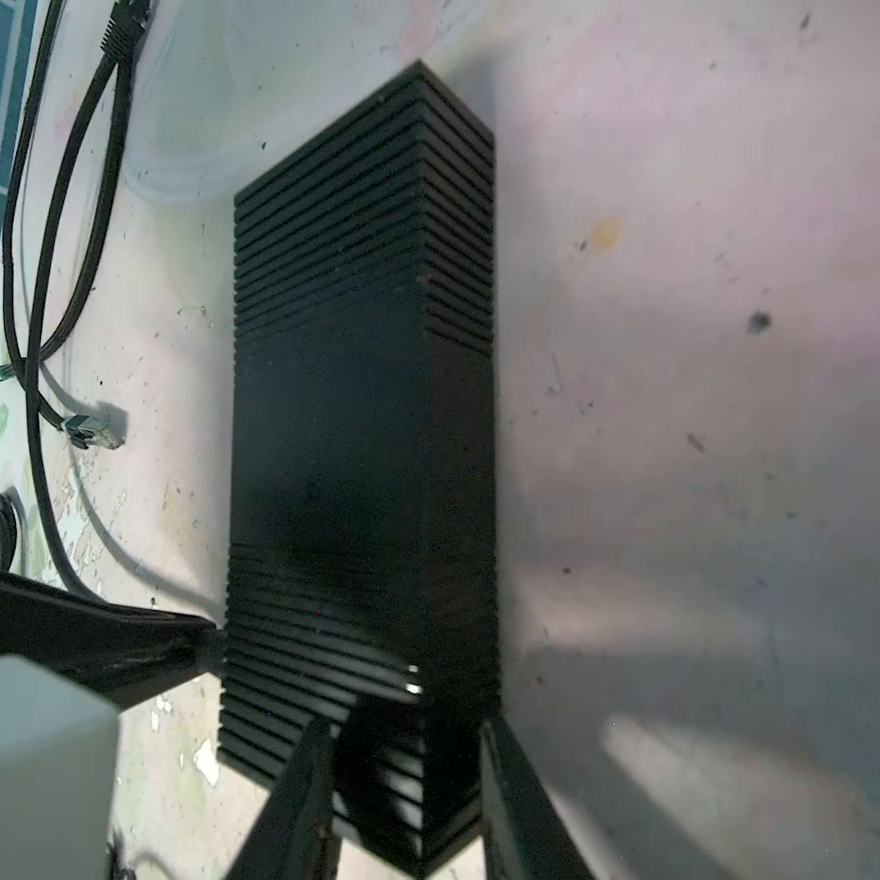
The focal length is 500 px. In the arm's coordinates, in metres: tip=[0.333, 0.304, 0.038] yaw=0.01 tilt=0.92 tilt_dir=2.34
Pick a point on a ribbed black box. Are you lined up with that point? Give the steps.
Ribbed black box: pixel (359, 609)
Going straight down, the gripper lands at: (392, 743)
Gap right in the picture ≈ -0.008 m
Gap up in the picture ≈ 0.023 m
Picture right, in the arm's axes = (cos(yaw), sin(yaw)) = (cos(0.01), sin(0.01)) = (1.000, 0.010)
Picture up, in the arm's axes = (-sin(yaw), cos(yaw)) = (-0.010, 1.000)
Move = gap right × picture right + gap up × picture up = -0.008 × (1.000, 0.010) + 0.023 × (-0.010, 1.000) = (-0.008, 0.023) m
Goal = tip + move = (0.333, 0.304) + (-0.008, 0.023) = (0.325, 0.327) m
Length of the move = √((-0.008)² + 0.023²) = 0.024 m
Lined up (within 0.02 m)? 0.024 ≥ 0.02, so no
